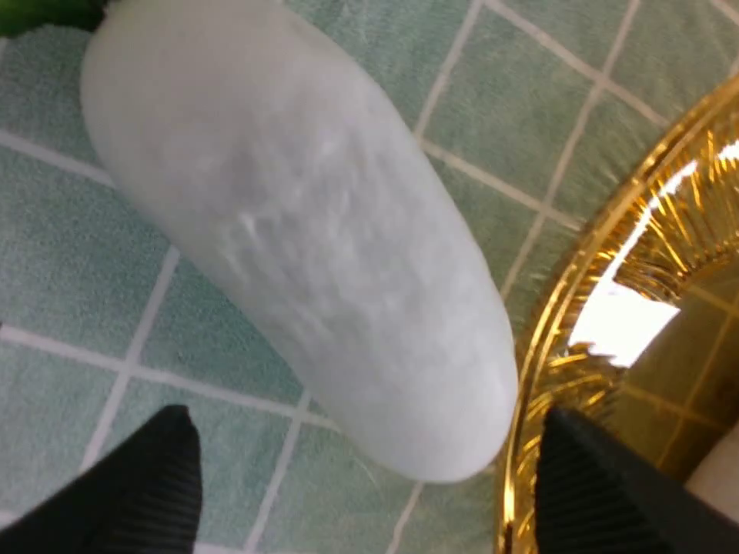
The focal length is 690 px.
What depth would a depth sensor at the camera report for pixel (405, 464)?
Options: 15.8 cm | 72.1 cm | 26.2 cm | 43.4 cm
15.8 cm
What depth would a depth sensor at the camera report for pixel (31, 258)?
Options: 38.9 cm | 24.6 cm | 15.6 cm | 9.9 cm
15.6 cm
What depth would a depth sensor at the camera report for pixel (121, 152)?
Options: 8.0 cm | 5.1 cm | 12.4 cm
12.4 cm
What depth would a depth sensor at the camera report for pixel (466, 344)?
Options: 22.7 cm | 14.6 cm
14.6 cm
What depth would a depth sensor at the camera report for pixel (724, 342)?
Options: 98.3 cm | 191.4 cm | 25.9 cm | 50.4 cm
25.9 cm
What depth would a depth sensor at the camera report for pixel (581, 489)?
Options: 20.8 cm | 9.9 cm
9.9 cm
please estimate depth for pixel (662, 250)
Options: 23.5 cm | 8.9 cm | 14.5 cm
23.5 cm
Pixel (724, 342) to pixel (121, 152), how far?
Options: 79.1 cm | 22.6 cm | 42.3 cm
22.6 cm
